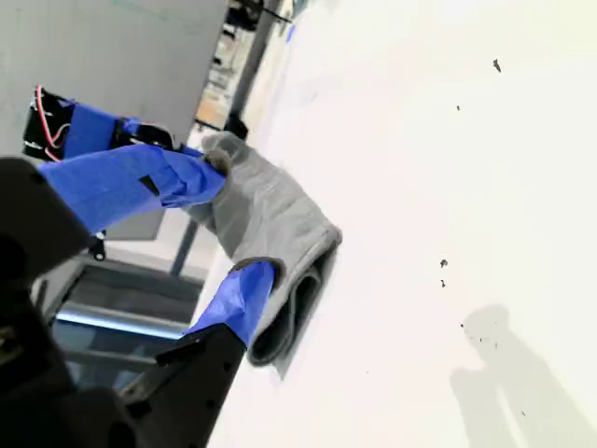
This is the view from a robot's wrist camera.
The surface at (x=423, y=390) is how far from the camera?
0.168 m.
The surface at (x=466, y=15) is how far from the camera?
0.232 m.
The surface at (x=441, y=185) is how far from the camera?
0.203 m.
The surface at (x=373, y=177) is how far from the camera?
0.269 m.
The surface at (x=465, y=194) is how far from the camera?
0.184 m.
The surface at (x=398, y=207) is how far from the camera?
0.230 m.
